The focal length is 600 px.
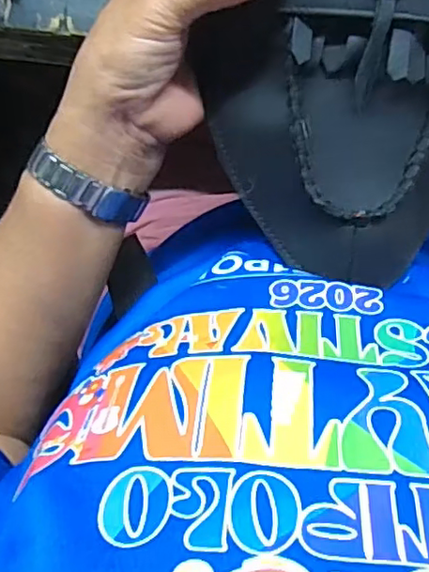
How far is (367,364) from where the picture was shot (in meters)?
0.23

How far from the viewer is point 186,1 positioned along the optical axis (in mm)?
247

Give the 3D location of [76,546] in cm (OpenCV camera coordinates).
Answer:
(-3.9, 7.4, 18.2)

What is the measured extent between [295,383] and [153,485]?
0.06 meters

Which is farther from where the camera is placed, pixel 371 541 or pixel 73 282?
pixel 73 282

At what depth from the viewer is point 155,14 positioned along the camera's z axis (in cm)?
25.1

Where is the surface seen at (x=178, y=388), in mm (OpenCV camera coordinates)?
(-12, 37, 222)

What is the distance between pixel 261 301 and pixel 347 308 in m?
0.04

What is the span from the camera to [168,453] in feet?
0.67

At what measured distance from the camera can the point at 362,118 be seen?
266 mm

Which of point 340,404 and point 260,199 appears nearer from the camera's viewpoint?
point 340,404

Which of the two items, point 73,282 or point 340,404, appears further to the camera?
point 73,282

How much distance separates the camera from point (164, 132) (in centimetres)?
29.7

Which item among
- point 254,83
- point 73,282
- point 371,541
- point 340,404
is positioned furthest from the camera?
point 73,282

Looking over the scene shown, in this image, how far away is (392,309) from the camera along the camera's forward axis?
25.3cm

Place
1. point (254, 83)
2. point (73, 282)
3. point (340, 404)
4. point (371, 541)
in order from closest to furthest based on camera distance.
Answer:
1. point (371, 541)
2. point (340, 404)
3. point (254, 83)
4. point (73, 282)

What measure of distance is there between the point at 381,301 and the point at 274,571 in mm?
124

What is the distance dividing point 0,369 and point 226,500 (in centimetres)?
18.0

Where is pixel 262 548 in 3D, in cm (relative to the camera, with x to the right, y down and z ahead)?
(1.4, 7.4, 17.6)

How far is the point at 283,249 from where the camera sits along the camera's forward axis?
0.30 m

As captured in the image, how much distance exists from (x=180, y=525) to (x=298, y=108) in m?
0.18

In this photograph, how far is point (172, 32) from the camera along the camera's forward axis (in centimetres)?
25.7

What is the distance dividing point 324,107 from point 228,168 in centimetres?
6.2
